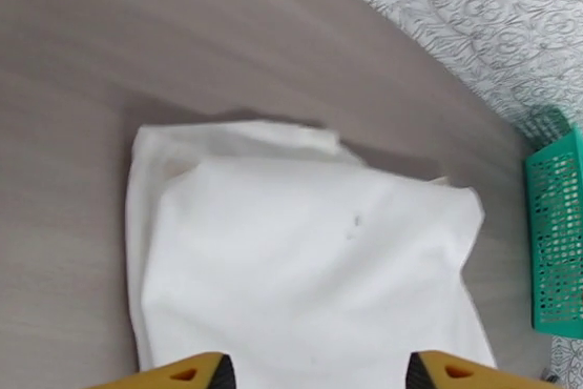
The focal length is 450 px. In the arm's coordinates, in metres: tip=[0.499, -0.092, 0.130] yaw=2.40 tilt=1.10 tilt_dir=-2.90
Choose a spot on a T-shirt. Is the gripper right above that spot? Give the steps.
T-shirt: at (304, 265)
Going straight down, the gripper lands at: (109, 343)
Gap right in the image ≈ 0.103 m
Gap up in the image ≈ 0.046 m
Image right, in the arm's axes = (cos(yaw), sin(yaw)) = (cos(2.40), sin(2.40)) = (-0.737, 0.675)
Image up, in the arm's axes = (-sin(yaw), cos(yaw)) = (-0.675, -0.737)
Move = gap right × image right + gap up × image up = 0.103 × (-0.737, 0.675) + 0.046 × (-0.675, -0.737) = (-0.107, 0.036) m
New position = tip + move = (0.499, -0.092) + (-0.107, 0.036) = (0.392, -0.056) m
Length of the move = √((-0.107)² + 0.036²) = 0.113 m
Lined up (within 0.02 m)? 0.113 ≥ 0.02, so no
